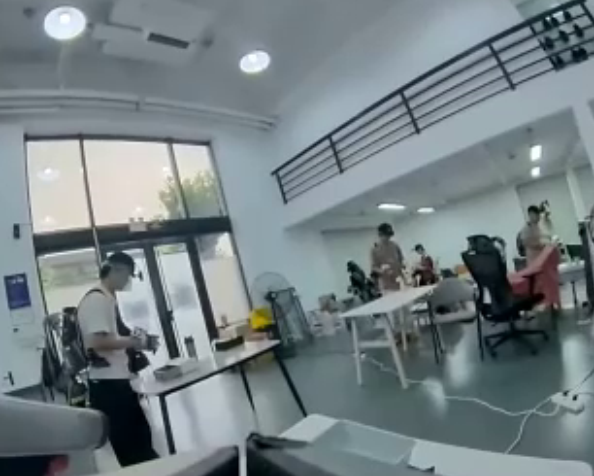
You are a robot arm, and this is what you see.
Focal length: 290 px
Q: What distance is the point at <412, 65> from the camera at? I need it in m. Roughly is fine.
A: Approx. 4.37 m.
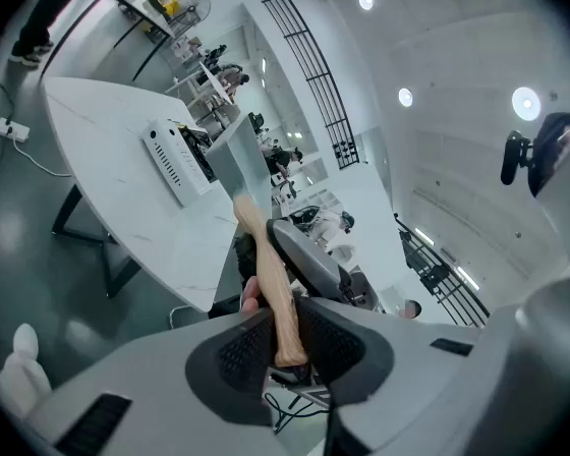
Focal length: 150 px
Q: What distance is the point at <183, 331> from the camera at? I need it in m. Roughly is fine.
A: Approx. 0.06 m.
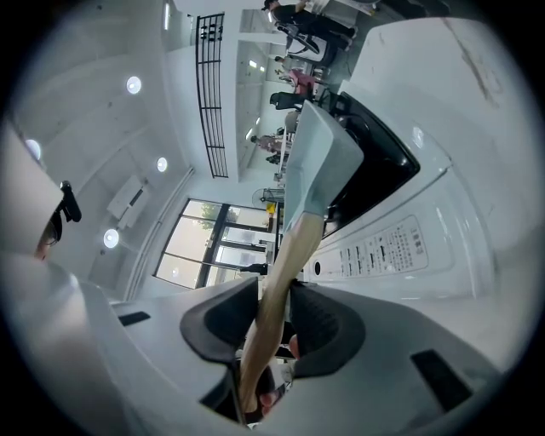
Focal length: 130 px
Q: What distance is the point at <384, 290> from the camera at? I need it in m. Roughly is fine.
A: Approx. 0.08 m.
